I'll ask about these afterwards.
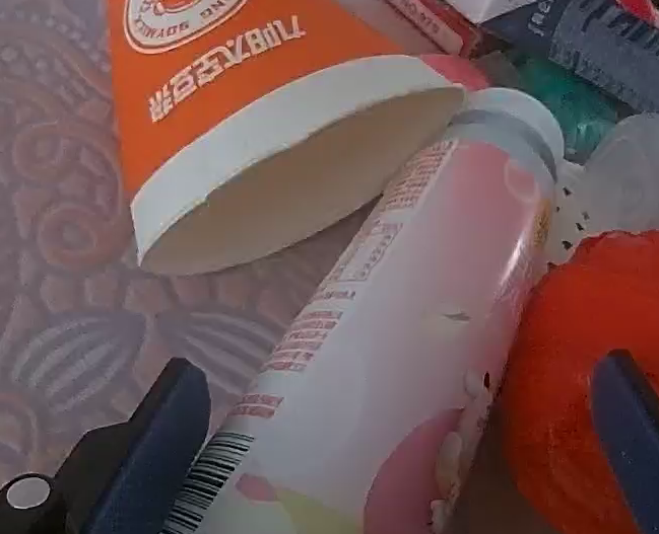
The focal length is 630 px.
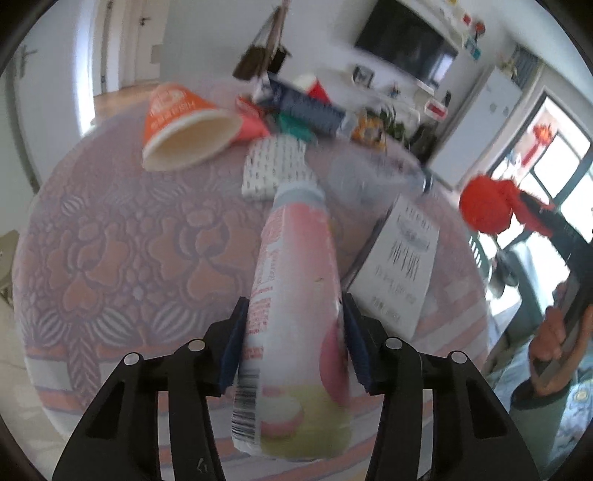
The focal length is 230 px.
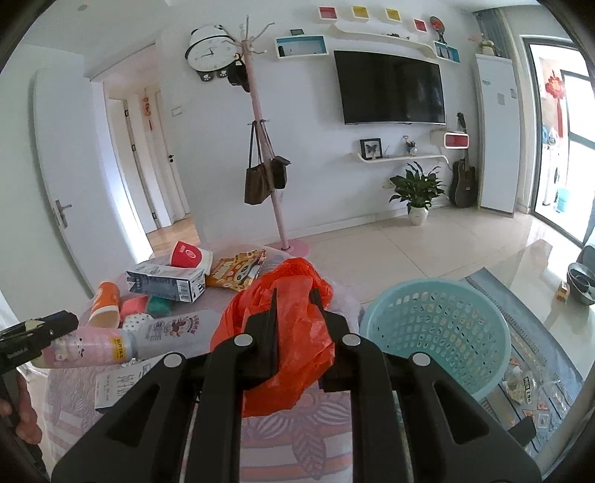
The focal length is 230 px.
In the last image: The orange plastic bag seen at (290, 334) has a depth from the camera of eight centimetres.
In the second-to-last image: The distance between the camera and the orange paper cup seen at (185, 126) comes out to sixteen centimetres.
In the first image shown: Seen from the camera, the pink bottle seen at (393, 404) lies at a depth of twelve centimetres.
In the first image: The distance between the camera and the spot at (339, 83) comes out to sixteen centimetres.
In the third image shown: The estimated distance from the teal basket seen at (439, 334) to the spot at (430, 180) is one hundred sixty-four centimetres.
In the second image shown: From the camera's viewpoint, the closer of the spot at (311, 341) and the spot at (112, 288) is the spot at (311, 341).
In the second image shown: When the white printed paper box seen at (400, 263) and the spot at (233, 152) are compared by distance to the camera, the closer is the white printed paper box seen at (400, 263).
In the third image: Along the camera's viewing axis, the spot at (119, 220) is one hundred sixty-seven centimetres out.
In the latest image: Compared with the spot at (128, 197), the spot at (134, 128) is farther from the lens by thirty-four centimetres.
